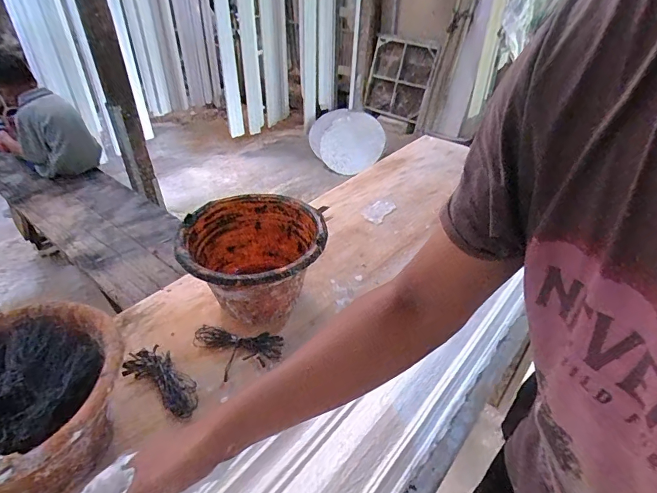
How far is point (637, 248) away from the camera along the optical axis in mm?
220

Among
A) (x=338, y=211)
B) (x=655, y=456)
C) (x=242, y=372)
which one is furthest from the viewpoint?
(x=338, y=211)

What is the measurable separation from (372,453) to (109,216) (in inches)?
55.47

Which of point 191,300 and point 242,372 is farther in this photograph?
point 191,300

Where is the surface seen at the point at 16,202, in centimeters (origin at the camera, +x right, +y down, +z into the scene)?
(-121.4, -17.2, 157.3)

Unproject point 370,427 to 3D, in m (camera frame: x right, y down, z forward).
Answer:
(0.053, 0.232, 0.518)

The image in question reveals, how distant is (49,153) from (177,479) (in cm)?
180.1

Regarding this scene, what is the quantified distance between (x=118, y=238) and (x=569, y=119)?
1.44m

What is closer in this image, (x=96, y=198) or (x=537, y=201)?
(x=537, y=201)

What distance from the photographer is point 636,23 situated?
208 mm

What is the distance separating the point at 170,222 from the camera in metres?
1.49

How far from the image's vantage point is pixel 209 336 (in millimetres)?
715

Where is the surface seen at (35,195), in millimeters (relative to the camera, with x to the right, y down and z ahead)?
(-1187, -206, 1639)

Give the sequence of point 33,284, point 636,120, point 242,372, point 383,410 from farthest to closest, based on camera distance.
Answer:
point 33,284, point 242,372, point 383,410, point 636,120

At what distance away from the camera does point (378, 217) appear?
3.460 feet

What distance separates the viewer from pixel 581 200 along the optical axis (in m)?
0.24

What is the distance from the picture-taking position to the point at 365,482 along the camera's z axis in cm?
47.5

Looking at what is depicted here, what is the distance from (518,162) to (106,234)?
1.46m

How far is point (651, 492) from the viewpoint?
0.26m

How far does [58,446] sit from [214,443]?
6.83 inches

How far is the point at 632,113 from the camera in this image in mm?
208

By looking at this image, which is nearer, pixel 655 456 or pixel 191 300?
pixel 655 456

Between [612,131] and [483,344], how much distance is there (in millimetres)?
477
